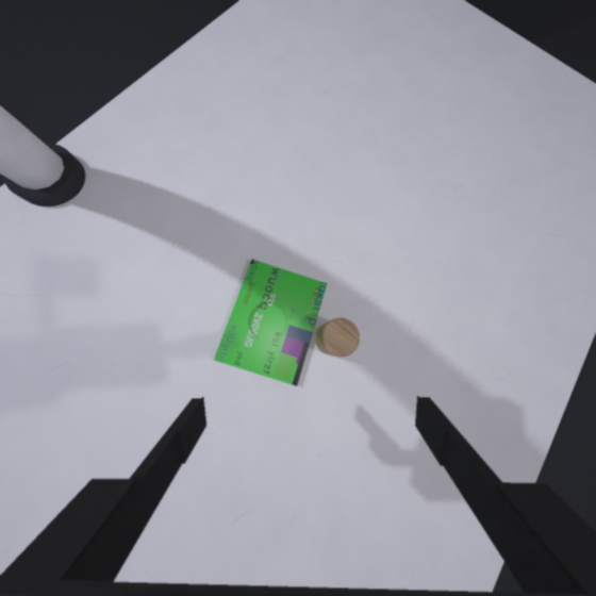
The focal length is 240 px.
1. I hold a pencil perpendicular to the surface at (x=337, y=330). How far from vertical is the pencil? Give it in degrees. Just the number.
0
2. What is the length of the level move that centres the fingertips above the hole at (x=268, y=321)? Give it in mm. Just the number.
72
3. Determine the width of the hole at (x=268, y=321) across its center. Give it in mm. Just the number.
52
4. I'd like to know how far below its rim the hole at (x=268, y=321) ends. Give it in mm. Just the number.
5
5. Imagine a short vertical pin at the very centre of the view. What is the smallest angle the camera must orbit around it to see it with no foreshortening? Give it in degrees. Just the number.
77
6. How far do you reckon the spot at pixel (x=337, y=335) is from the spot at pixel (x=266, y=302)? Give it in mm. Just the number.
107
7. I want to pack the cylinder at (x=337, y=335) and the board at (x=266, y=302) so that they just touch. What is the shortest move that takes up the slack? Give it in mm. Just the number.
5
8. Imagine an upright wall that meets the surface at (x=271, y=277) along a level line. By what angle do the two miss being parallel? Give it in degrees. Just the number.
90
